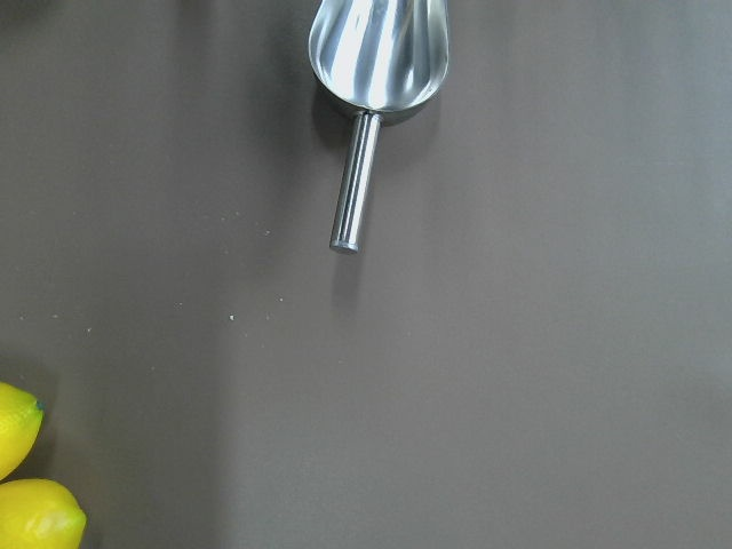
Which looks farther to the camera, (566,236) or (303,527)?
(566,236)

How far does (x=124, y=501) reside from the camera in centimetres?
36.1

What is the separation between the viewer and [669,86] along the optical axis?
0.420 metres

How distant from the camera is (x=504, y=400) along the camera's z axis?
1.280 ft

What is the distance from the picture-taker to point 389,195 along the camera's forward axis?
39.3 cm

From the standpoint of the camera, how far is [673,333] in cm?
40.5

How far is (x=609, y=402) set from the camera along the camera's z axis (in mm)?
397

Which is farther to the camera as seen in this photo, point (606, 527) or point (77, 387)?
point (606, 527)

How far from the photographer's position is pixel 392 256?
0.390m

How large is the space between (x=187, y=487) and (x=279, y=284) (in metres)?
0.154

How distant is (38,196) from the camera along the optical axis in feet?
1.213

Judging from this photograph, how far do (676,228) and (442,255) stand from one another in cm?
18.8

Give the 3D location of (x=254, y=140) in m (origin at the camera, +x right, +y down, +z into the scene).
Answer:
(-0.083, -0.097, 0.387)

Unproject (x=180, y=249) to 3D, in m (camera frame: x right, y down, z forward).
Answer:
(-0.133, -0.016, 0.376)

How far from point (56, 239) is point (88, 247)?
2.2cm

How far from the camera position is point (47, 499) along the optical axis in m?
0.320

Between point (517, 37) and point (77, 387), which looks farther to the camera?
point (517, 37)

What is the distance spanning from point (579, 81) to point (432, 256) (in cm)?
18.2

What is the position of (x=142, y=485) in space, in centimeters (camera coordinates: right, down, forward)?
(-15.5, 14.6, 36.3)

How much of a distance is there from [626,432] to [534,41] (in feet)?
1.010

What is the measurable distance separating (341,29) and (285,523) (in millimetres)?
348
